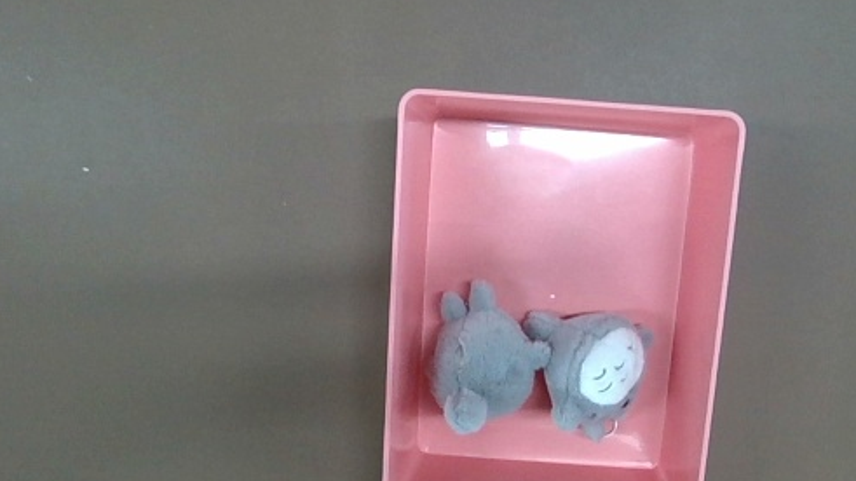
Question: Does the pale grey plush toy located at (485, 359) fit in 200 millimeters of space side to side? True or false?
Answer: true

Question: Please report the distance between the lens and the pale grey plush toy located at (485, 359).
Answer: about 52.6 centimeters

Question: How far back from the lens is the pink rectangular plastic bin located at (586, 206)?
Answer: about 57.3 centimeters

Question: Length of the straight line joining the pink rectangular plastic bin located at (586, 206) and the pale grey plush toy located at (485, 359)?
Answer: about 15.6 centimeters

